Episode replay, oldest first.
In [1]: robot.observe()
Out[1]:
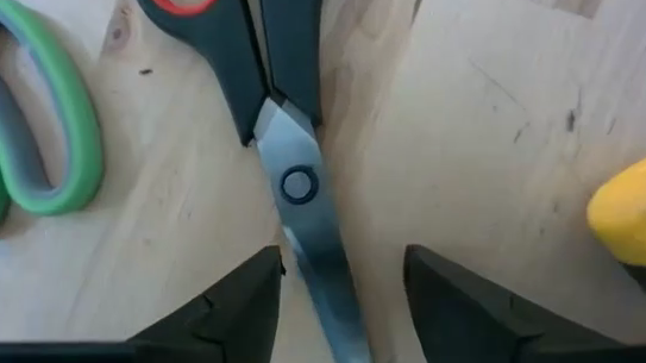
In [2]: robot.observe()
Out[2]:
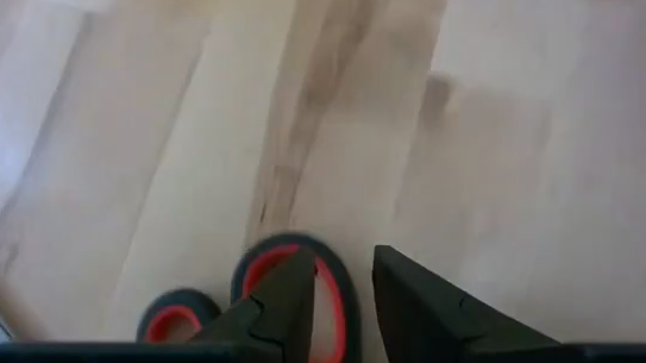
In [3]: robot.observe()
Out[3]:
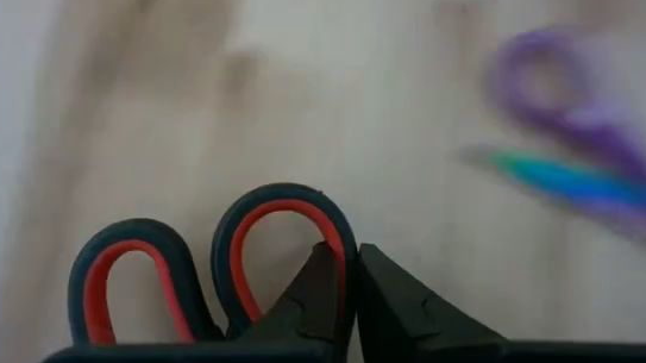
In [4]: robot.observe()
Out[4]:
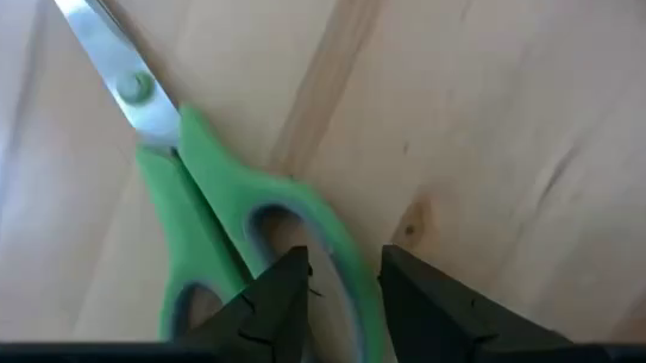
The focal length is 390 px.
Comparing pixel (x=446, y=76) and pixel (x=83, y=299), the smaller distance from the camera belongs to pixel (x=446, y=76).
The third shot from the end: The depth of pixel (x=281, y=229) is 133 millimeters.
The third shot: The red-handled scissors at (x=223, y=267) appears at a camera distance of 101 millimeters.
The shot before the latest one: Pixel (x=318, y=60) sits 133 millimeters from the camera.
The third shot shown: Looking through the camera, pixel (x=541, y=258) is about 134 millimeters away.
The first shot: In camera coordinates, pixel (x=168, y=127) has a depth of 114 millimeters.
